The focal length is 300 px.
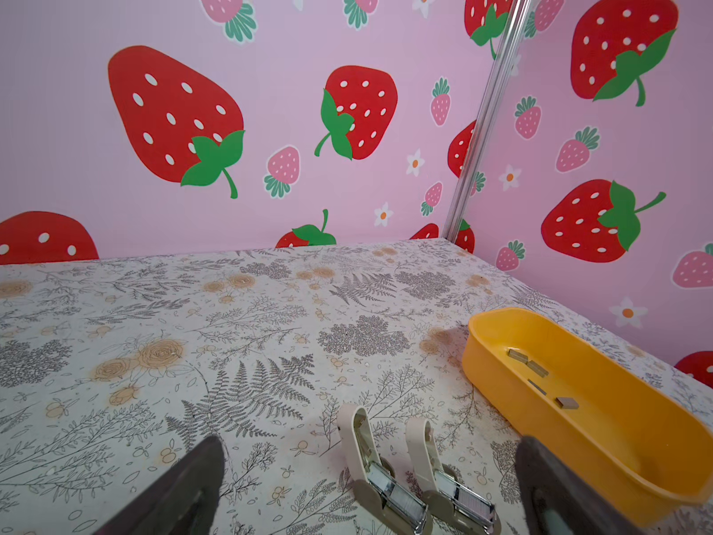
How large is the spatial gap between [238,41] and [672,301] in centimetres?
88.2

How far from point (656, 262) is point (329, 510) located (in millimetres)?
712

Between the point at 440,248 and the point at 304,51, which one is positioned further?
the point at 440,248

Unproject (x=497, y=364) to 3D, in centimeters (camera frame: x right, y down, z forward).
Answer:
(16.1, 10.4, 32.8)

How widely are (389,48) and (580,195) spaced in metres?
0.511

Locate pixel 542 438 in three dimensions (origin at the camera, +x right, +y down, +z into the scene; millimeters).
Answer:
(191, 164, 289)

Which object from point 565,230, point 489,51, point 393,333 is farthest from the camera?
point 489,51

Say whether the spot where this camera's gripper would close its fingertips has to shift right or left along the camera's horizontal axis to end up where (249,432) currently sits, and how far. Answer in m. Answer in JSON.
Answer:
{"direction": "left", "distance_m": 0.102}

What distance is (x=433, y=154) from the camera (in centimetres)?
80.1

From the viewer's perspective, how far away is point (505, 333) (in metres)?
0.442

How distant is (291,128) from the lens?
0.587 metres

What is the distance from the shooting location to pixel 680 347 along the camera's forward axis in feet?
1.742

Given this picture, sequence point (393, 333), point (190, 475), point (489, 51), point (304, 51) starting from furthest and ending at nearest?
point (489, 51) → point (304, 51) → point (393, 333) → point (190, 475)

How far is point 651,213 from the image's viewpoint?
0.553 m

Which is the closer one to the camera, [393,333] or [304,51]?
[393,333]

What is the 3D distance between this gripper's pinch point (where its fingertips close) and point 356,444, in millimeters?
151

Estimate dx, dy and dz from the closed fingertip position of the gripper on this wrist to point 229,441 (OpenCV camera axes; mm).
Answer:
(-117, 90, 175)

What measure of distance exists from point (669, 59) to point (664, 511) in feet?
2.256

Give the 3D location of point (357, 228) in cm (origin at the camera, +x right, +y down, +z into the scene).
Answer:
(0.4, -8.9, 76.4)

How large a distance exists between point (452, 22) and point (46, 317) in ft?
2.813

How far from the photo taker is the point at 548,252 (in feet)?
2.360

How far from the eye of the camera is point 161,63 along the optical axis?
45.9 centimetres

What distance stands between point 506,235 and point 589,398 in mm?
510

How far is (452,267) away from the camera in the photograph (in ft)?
2.347

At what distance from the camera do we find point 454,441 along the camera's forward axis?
0.300m

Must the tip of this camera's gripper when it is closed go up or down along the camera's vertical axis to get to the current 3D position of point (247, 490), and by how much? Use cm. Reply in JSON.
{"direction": "down", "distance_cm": 11.0}

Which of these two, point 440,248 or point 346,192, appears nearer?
point 346,192
